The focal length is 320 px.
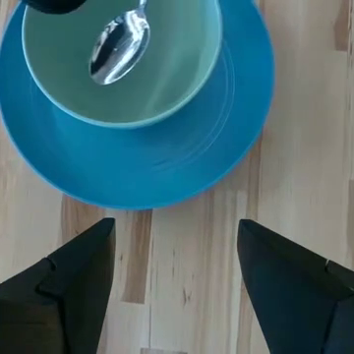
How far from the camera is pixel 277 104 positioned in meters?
0.316

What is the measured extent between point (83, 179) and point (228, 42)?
0.616ft

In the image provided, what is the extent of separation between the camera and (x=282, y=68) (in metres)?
0.320

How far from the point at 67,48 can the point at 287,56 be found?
209 millimetres

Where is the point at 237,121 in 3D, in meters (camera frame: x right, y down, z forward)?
(0.054, -0.050, 0.292)

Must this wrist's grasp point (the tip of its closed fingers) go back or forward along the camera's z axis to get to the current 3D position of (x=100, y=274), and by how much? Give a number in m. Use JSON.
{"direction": "back", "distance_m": 0.030}

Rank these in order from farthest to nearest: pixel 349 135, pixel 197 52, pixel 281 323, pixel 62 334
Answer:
pixel 349 135 > pixel 197 52 > pixel 281 323 > pixel 62 334

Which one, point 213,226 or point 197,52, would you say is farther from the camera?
point 213,226

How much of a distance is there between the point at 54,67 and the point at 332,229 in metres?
0.284

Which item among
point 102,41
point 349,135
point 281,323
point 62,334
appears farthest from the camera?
point 349,135

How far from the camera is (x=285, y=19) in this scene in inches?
12.77

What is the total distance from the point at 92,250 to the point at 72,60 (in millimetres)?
229

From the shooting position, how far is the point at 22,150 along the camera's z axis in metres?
0.272

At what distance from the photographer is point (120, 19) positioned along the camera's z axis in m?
0.281

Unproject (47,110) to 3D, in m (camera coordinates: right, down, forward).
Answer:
(-0.124, -0.064, 0.297)

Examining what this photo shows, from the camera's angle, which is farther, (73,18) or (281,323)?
(73,18)

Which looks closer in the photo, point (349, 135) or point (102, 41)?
point (102, 41)

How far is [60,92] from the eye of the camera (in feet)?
0.774

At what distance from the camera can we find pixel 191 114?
0.994 feet

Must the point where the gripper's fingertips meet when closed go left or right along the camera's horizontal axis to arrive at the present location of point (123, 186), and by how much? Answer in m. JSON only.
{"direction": "left", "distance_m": 0.051}

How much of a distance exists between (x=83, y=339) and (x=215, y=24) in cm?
22.7

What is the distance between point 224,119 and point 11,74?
0.660 ft

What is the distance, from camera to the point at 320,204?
1.014 feet

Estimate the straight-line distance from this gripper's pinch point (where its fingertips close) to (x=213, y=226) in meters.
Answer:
0.198

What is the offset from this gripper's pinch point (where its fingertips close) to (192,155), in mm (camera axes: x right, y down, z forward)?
(11, -40, 187)

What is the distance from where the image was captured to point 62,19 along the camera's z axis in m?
0.253

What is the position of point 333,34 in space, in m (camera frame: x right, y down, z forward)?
(0.153, -0.141, 0.324)
